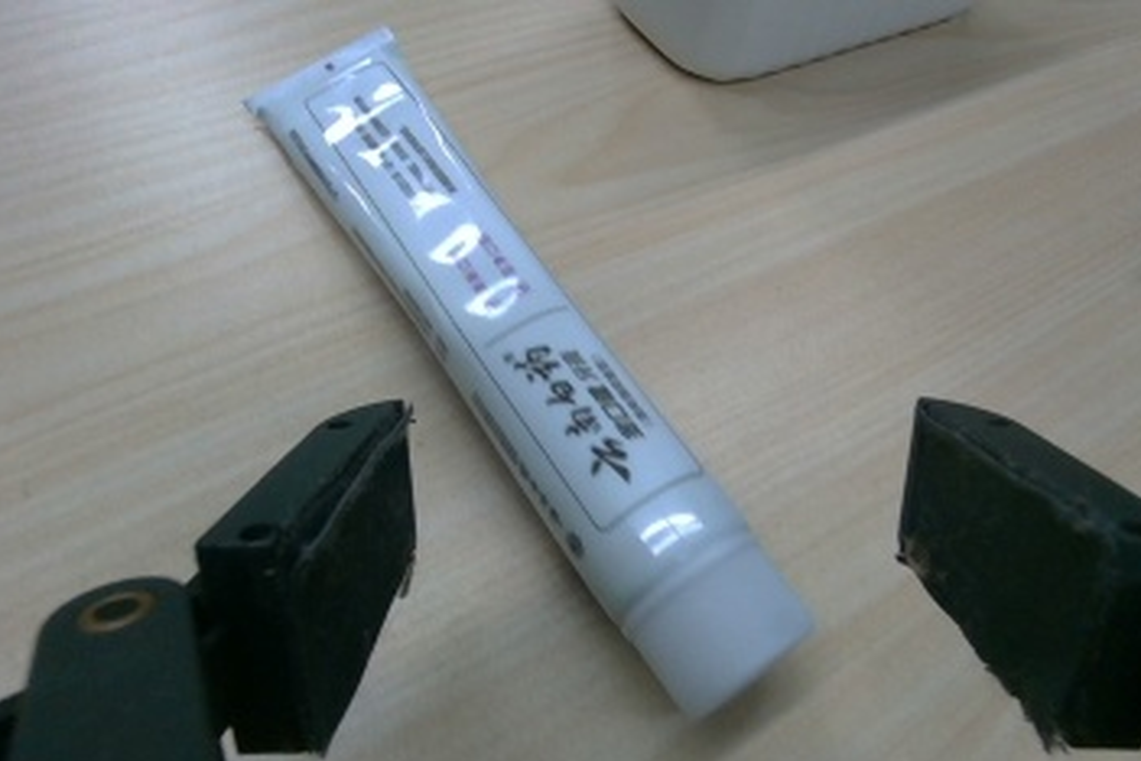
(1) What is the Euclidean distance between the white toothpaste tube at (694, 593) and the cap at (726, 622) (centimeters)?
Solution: 0.7 cm
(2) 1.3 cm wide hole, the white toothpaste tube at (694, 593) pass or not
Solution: nope
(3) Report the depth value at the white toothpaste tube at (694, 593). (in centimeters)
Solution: 11.4 cm
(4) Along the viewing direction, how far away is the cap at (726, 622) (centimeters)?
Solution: 11.2 cm
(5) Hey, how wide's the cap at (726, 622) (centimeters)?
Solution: 1.8 cm
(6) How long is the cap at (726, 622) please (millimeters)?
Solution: 26 mm
